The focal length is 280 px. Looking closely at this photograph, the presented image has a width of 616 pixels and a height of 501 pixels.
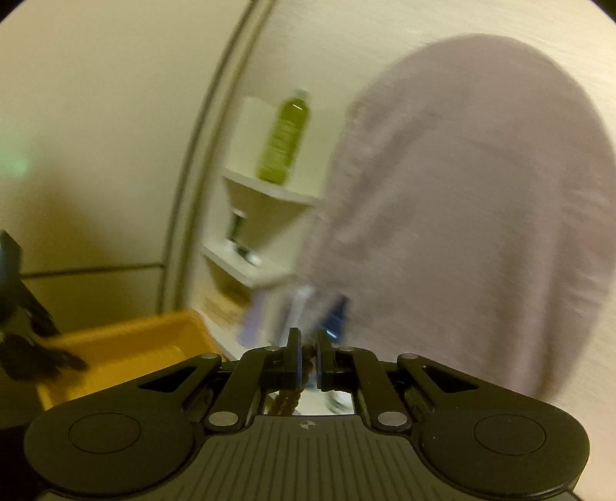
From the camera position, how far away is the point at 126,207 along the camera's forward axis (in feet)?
1.50

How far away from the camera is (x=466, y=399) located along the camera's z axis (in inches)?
2.29

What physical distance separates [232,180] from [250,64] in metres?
0.31

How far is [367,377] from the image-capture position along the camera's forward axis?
7.5 centimetres

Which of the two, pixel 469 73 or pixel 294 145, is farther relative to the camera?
pixel 294 145

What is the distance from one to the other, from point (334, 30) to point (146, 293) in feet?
2.21

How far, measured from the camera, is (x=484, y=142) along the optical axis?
27.4 cm

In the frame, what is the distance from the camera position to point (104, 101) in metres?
0.33

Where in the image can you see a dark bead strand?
(287, 399)

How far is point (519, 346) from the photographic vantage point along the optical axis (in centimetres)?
26.8

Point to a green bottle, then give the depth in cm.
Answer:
[285,142], 41.0 cm

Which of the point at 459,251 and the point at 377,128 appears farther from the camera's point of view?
the point at 377,128

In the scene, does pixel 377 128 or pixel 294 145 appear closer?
pixel 377 128

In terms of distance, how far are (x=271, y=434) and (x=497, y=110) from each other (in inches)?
15.48

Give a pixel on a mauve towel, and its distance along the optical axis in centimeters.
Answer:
(462, 216), 30.8 centimeters

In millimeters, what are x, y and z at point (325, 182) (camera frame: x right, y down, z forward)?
(32, -133, 430)

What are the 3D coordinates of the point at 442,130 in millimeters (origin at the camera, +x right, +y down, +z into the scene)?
(175, -174, 305)

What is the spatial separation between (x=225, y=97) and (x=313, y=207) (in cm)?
31.1

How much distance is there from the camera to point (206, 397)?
0.230 feet

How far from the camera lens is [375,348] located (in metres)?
0.39
